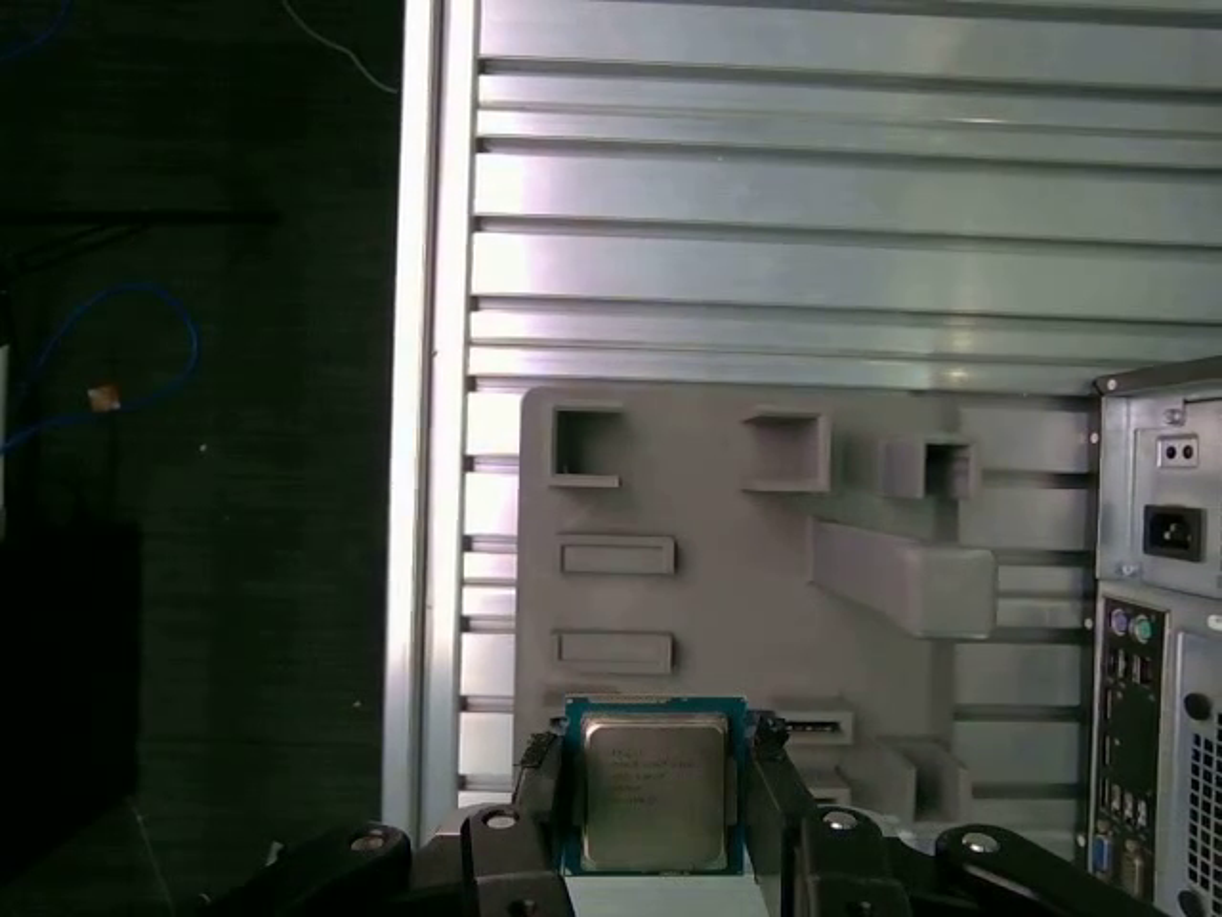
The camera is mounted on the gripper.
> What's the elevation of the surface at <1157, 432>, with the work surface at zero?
0.9 in
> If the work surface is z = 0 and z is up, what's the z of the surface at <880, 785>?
0.8 in
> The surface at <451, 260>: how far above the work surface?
0.0 in
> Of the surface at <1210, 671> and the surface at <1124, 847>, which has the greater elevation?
the surface at <1210, 671>
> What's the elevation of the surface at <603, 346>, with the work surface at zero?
0.0 in
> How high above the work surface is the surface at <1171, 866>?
2.0 in
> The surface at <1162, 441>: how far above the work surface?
1.0 in
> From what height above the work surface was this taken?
14.8 in
